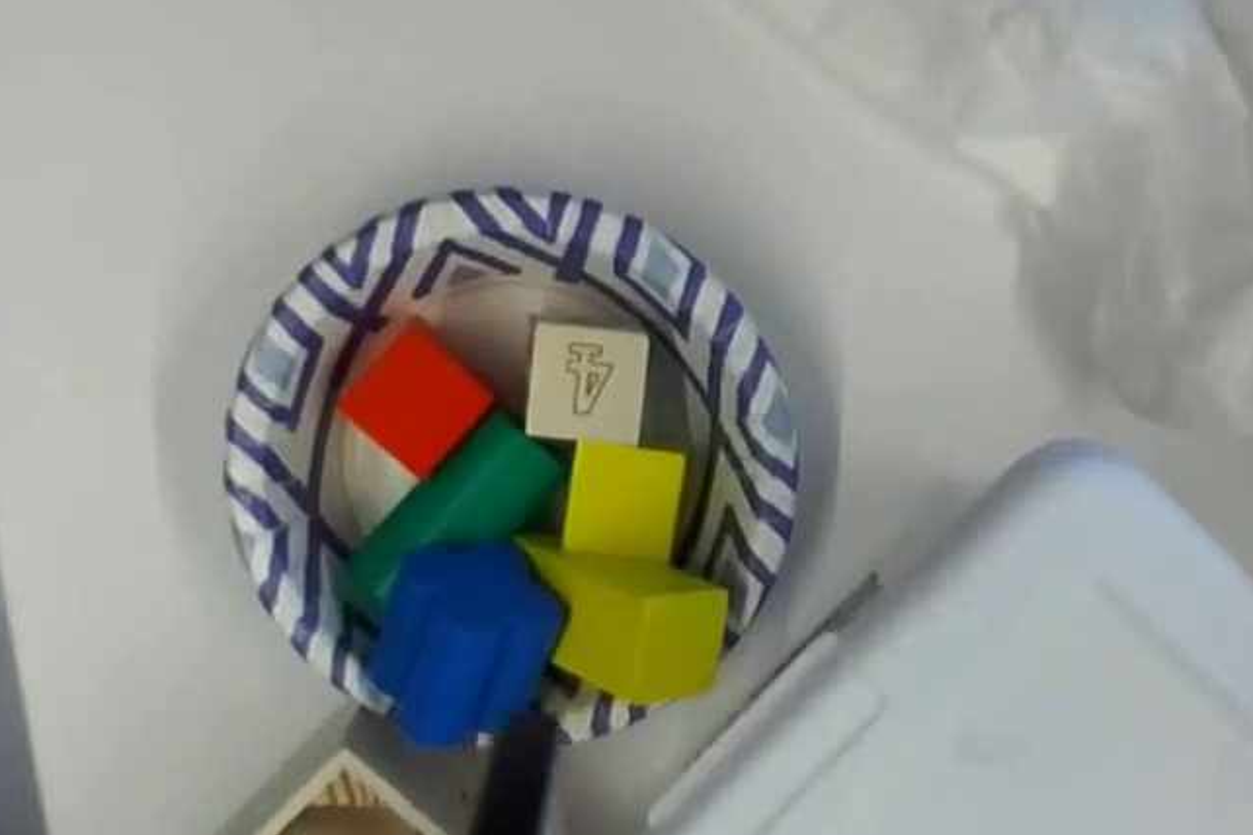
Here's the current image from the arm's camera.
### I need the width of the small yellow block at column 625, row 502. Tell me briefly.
About 1.2 in, judging by the image.

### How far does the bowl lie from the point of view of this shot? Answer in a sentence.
It's about 15.3 in away.

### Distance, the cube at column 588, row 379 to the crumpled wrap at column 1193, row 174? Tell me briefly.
Looks like 6.8 in.

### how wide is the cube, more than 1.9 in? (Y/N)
N.

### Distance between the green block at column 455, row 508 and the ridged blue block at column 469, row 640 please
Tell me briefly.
About 1.6 in.

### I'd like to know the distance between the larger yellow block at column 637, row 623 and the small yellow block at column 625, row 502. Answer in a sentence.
They're about 1.5 in apart.

